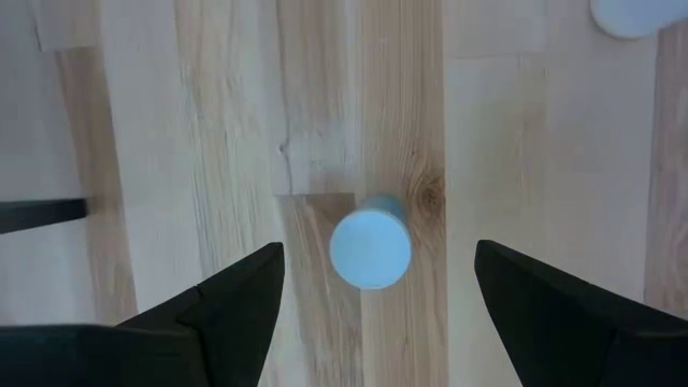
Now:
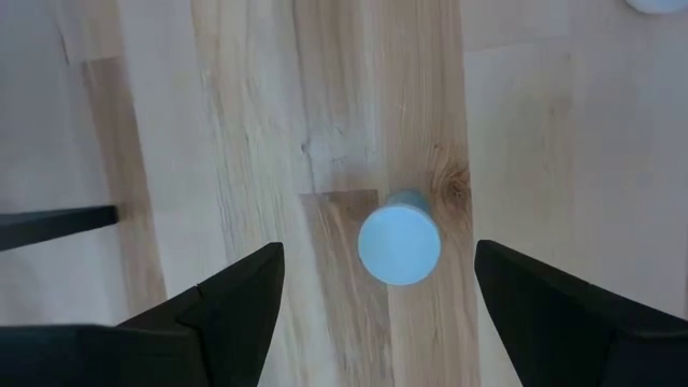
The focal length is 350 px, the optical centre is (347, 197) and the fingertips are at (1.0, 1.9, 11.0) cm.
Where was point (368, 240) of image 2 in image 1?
[341, 243]
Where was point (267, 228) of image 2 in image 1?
[242, 228]
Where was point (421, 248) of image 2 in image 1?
[394, 253]
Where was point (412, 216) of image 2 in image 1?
[386, 221]
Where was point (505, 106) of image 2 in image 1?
[482, 116]
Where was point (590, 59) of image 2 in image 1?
[564, 76]
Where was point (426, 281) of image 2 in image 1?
[397, 285]
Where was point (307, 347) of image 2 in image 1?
[279, 349]
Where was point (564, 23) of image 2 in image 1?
[542, 39]
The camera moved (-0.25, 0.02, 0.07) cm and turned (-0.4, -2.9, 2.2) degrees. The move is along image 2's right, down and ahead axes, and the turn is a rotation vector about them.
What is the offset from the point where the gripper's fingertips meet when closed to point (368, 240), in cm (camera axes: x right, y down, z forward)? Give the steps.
Same point in image 1: (341, 243)
Lens distortion: small
Without the rotation = (341, 243) rotated by (0.4, 2.9, -2.2) degrees = (360, 240)
Shift in x = 360 − 368 = -8 px, too small to triangulate
Estimated depth ≈ 11.2 cm
Right of the camera = (x − centre x) × depth ÷ focal length = (368 − 347) × 11.2 ÷ 350 = 0.7 cm
Down from the camera = (y − centre y) × depth ÷ focal length = (240 − 197) × 11.2 ÷ 350 = 1.4 cm
Offset = (right, down, depth) − fingertips = (0.7, 1.4, 11.2) − (1.0, 1.9, 11.0) = (-0.3, -0.5, 0.2) cm
Between the fingers? yes
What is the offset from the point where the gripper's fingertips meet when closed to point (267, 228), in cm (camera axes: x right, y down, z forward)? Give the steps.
Same point in image 1: (242, 228)
Lens distortion: small
Without the rotation = (242, 228) rotated by (0.4, 2.9, -2.2) degrees = (262, 229)
Shift in x = 262 − 267 = -5 px, too small to triangulate
Estimated depth ≈ 18.7 cm
Right of the camera = (x − centre x) × depth ÷ focal length = (267 − 347) × 18.7 ÷ 350 = -4.3 cm
Down from the camera = (y − centre y) × depth ÷ focal length = (228 − 197) × 18.7 ÷ 350 = 1.7 cm
Offset = (right, down, depth) − fingertips = (-4.3, 1.7, 18.7) − (1.0, 1.9, 11.0) = (-5.3, -0.2, 7.7) cm
Between the fingers? no
